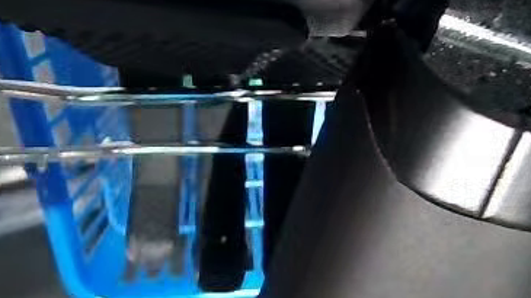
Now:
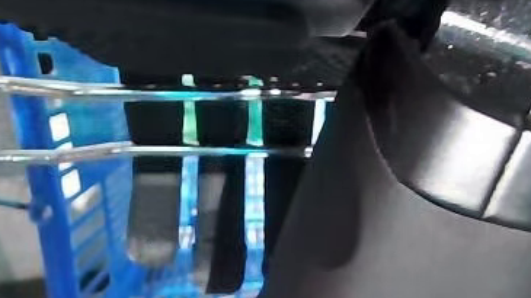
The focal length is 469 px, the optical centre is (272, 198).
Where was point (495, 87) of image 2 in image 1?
on the gripper
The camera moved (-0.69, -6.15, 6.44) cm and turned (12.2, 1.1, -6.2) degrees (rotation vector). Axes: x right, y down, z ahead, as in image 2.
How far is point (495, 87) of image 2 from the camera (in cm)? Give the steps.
In image 1: it moves with the camera, so can't triangulate
Depth ≈ 6.2 cm
